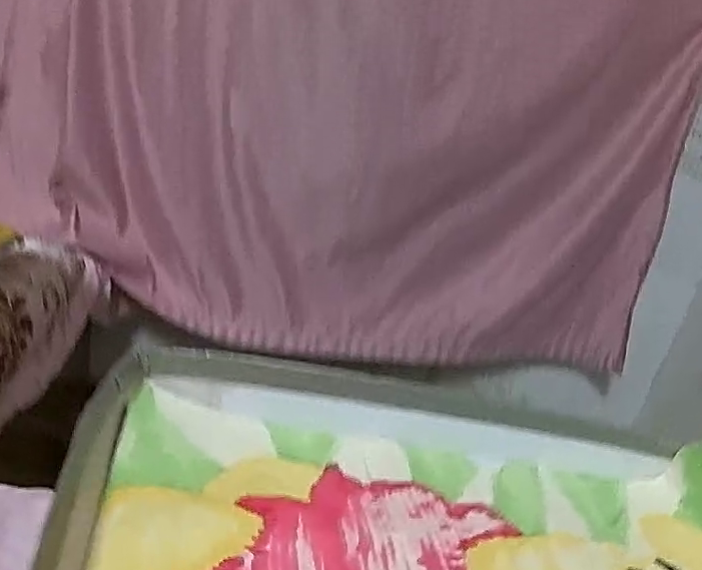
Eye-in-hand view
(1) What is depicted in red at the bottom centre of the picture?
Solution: A jagged-edged red and white shape, part of a printed design
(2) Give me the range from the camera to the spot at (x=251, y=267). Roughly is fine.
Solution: roughly 1272 mm
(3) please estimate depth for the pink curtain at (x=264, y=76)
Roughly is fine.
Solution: roughly 1146 mm
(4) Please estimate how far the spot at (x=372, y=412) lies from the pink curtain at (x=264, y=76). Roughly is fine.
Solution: roughly 970 mm
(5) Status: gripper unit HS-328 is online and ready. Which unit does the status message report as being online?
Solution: HS-328
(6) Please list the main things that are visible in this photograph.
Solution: Hanging fabric, a colourfully patterned surface with a raised rim, patterned cloth, a pale wall
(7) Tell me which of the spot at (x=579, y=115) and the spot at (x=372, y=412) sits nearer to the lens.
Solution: the spot at (x=372, y=412)
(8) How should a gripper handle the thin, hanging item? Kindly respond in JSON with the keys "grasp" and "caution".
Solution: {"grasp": "Pinch the lower hem gently between the fingertips", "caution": "Move slowly and avoid pulling hard, so that the fabric does not snag or tear"}
